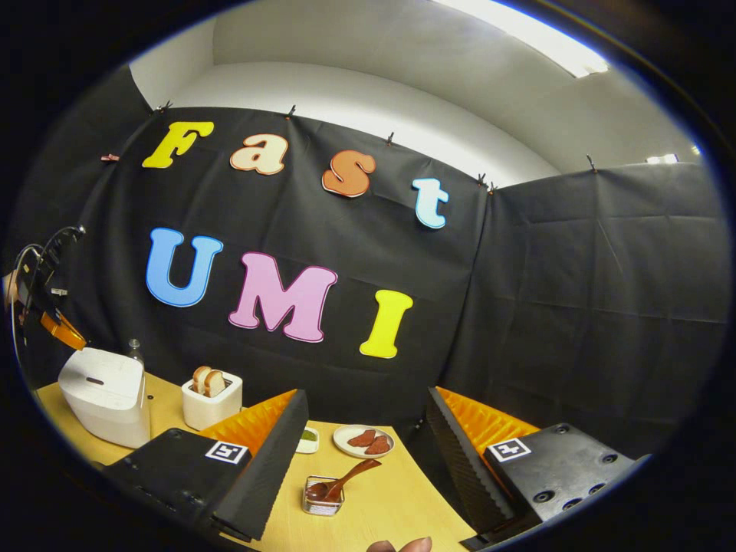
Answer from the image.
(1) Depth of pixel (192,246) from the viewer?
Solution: 753 millimeters
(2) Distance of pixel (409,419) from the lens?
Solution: 934 millimeters
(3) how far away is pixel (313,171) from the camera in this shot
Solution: 934 millimeters
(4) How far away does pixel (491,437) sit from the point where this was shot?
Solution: 72 millimeters
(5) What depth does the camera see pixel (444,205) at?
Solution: 1110 millimeters
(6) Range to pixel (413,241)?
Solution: 1024 millimeters
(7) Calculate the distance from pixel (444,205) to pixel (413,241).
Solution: 296 millimeters
